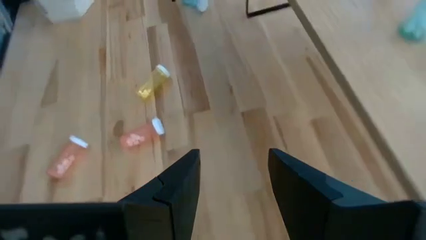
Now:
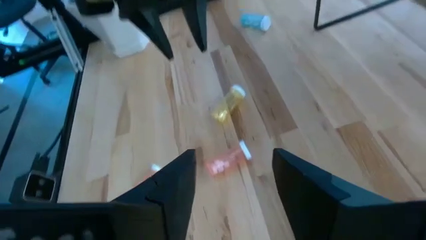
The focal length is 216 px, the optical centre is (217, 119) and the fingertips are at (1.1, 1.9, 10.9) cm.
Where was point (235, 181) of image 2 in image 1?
[147, 154]
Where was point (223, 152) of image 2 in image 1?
[141, 127]
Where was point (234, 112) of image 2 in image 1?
[158, 90]
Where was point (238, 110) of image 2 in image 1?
[162, 88]
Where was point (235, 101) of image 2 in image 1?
[160, 80]
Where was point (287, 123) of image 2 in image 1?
[201, 104]
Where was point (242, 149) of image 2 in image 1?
[154, 125]
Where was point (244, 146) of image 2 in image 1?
[157, 123]
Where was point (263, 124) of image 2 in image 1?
[181, 103]
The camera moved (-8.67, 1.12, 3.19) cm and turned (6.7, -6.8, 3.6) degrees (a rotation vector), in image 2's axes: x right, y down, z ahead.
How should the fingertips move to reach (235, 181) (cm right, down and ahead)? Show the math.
Same point in image 1: (147, 154)
Lens distortion: small
Without the rotation = (147, 154) rotated by (-6.7, 6.8, -3.6) degrees = (176, 183)
Parallax in x = 176 − 235 = -59 px
Pixels from centre = 176 − 217 = -41 px
Depth = (focal length × move right − pixels from centre × move ahead) / parallax = (216 × (-8.67) − (-41) × 3.19) / (-59) = (-1872.72 − (-130.79)) / (-59) = -1741.93 / (-59) = 29.5 cm
Right of the camera = (x − centre x) × depth / focal length = (235 − 217) × 29.5 / 216 = 2.5 cm
Down from the camera = (y − centre y) × depth / focal length = (181 − 119) × 29.5 / 216 = 8.5 cm
Offset = (right, down, depth) − fingertips = (2.5, 8.5, 29.5) − (1.1, 1.9, 10.9) = (1.4, 6.6, 18.6) cm
Would closing now pinch that exact spot? no
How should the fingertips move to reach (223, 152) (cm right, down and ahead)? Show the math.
Same point in image 1: (141, 127)
Lens distortion: small
Without the rotation = (141, 127) rotated by (-6.7, 6.8, -3.6) degrees = (169, 156)
Parallax in x = 169 − 223 = -54 px
Pixels from centre = 169 − 217 = -48 px
Depth = (focal length × move right − pixels from centre × move ahead) / parallax = (216 × (-8.67) − (-48) × 3.19) / (-54) = (-1872.72 − (-153.12)) / (-54) = -1719.6 / (-54) = 31.8 cm
Right of the camera = (x − centre x) × depth / focal length = (223 − 217) × 31.8 / 216 = 0.9 cm
Down from the camera = (y − centre y) × depth / focal length = (152 − 119) × 31.8 / 216 = 4.9 cm
Offset = (right, down, depth) − fingertips = (0.9, 4.9, 31.8) − (1.1, 1.9, 10.9) = (-0.2, 3.0, 20.9) cm
Would closing now pinch that exact spot? no
